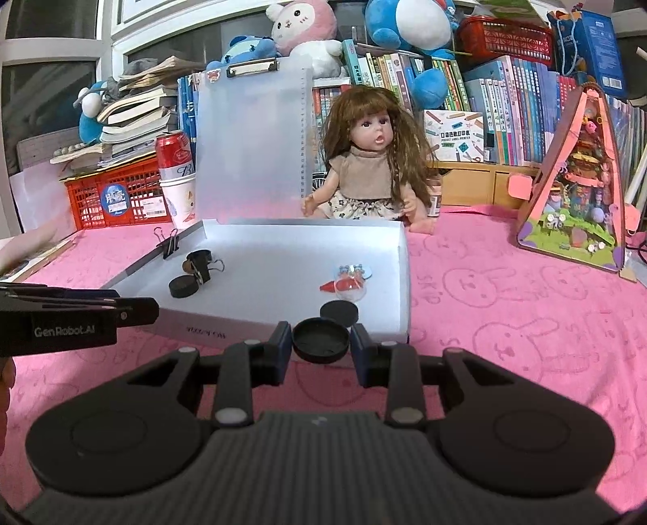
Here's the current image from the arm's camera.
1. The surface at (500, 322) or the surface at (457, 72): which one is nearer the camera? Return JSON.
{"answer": "surface at (500, 322)"}
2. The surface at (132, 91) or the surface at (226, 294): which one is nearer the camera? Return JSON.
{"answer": "surface at (226, 294)"}
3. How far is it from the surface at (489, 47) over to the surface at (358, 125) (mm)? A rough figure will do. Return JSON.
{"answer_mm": 364}
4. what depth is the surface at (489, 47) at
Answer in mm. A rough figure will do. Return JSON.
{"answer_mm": 423}
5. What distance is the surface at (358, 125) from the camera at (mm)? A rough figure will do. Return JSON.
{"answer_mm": 414}
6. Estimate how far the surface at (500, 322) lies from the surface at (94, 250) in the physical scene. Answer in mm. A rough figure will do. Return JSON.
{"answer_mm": 642}
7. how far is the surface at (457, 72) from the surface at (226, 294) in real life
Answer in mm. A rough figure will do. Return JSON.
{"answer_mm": 579}
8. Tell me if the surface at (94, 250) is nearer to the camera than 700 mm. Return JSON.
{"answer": true}
